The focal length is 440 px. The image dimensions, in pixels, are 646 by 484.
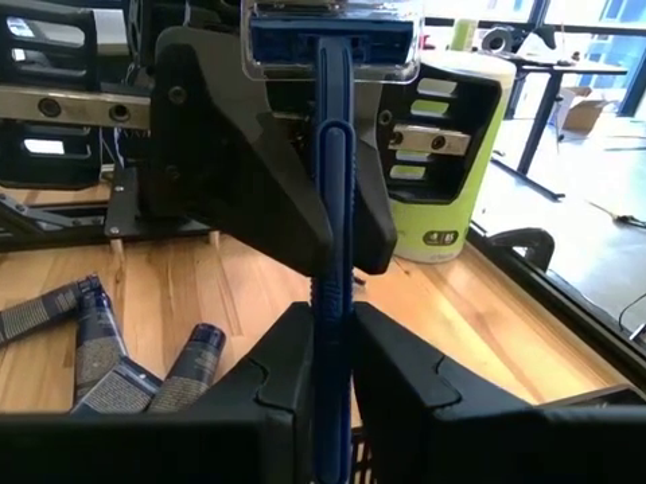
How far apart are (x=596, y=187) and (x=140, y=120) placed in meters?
3.597

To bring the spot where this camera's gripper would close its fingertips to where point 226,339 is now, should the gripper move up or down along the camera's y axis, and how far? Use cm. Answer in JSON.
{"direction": "down", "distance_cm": 6.4}

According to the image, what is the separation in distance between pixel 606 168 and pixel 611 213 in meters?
0.918

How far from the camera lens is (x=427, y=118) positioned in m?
0.186

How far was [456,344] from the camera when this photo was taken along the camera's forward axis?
1.289ft

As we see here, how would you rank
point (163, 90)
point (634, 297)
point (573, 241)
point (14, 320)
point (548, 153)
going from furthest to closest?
1. point (548, 153)
2. point (573, 241)
3. point (634, 297)
4. point (14, 320)
5. point (163, 90)

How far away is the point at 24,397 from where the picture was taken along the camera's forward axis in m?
0.292

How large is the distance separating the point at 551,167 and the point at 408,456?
3.781 metres

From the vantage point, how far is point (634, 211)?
2.851 meters

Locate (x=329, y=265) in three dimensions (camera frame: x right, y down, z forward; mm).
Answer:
(1, 5, 98)

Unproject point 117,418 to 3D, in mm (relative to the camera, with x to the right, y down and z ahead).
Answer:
(-17, 14, 34)

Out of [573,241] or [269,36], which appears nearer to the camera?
[269,36]

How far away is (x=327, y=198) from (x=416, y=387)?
0.049 m

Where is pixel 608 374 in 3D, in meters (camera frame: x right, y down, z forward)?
(0.239, 0.112, 0.381)

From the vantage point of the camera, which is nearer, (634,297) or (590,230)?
(634,297)

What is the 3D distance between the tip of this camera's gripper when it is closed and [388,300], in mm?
335

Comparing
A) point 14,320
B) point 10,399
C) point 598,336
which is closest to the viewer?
point 10,399

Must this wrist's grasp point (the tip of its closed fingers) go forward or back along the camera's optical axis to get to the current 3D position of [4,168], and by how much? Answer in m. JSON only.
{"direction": "forward", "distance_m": 0.023}

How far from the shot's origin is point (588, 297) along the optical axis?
6.537 ft

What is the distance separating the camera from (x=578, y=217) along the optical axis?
2709 millimetres

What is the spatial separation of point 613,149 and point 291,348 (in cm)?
470.4

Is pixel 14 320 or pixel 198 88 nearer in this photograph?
pixel 198 88

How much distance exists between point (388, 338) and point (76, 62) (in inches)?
5.03

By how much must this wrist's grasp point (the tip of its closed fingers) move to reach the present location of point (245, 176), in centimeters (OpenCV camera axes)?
(-2.3, -3.5, 0.1)

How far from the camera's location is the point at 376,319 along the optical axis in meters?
0.093

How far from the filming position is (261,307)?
0.405 meters

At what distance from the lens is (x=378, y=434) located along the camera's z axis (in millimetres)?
81
